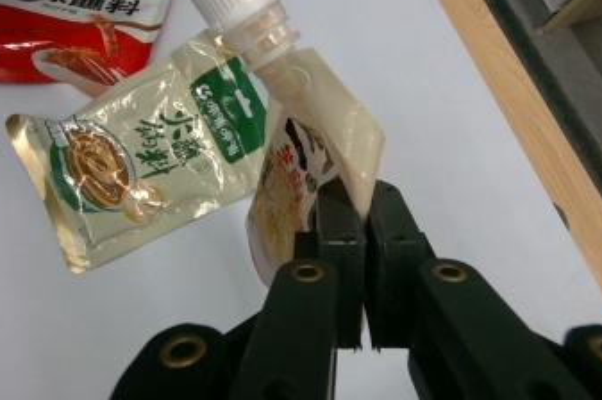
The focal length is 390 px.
The range from the camera to the packet located at (147, 161) is 29 cm.
The real width of the packet located at (147, 161) is roughly 12 cm.
In real life, the packet located at (147, 161) is about 17 cm long.
